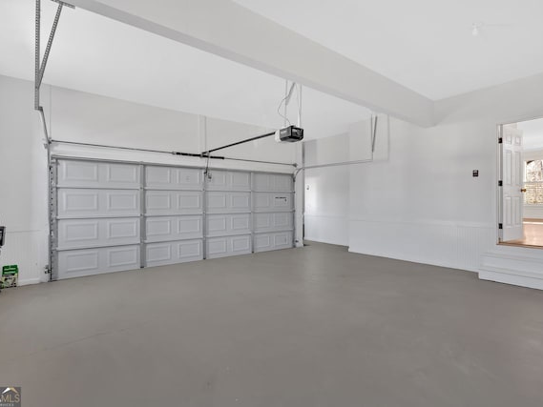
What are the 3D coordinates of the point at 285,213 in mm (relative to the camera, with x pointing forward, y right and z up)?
(7997, 394, -268)

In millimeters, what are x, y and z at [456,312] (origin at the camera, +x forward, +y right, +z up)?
(3275, 2091, -1231)

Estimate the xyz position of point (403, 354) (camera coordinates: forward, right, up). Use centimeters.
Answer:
(236, 108, -123)

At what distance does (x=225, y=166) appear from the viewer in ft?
22.2

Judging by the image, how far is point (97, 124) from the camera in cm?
513

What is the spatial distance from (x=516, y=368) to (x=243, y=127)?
636cm

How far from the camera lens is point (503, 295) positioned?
3.85 m

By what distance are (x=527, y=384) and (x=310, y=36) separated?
3700 millimetres

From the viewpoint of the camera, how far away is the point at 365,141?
6.86 meters

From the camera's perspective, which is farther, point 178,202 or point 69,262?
point 178,202

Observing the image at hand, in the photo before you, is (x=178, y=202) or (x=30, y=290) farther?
(x=178, y=202)

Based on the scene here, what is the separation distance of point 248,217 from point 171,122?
2.86m

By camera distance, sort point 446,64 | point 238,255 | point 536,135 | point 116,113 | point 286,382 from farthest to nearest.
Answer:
1. point 536,135
2. point 238,255
3. point 116,113
4. point 446,64
5. point 286,382

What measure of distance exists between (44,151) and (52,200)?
0.82 meters

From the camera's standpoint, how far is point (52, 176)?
15.4 ft

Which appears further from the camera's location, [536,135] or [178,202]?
[536,135]

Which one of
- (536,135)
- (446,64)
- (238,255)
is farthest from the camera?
(536,135)

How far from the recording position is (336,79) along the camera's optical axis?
12.2 ft

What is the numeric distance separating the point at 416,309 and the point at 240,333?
2.07 meters

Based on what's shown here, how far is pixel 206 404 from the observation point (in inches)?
69.4

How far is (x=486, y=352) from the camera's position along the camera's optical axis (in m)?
2.40

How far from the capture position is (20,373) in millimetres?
2063

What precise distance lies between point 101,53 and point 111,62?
221mm
